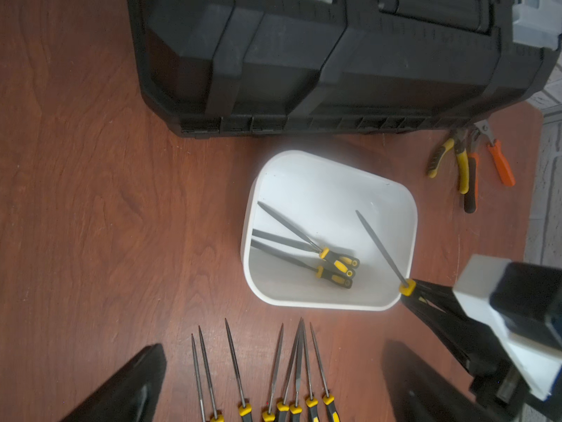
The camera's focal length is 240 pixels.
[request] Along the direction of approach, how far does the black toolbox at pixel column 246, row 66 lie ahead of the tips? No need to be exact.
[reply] 0.10 m
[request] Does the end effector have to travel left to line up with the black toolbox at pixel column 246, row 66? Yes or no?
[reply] yes
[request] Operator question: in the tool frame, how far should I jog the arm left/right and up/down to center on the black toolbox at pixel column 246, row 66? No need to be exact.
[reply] 0.02 m to the left, 0.10 m up
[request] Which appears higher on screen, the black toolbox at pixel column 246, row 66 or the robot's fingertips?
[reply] the black toolbox at pixel column 246, row 66
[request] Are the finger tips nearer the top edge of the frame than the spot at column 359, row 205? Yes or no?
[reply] no
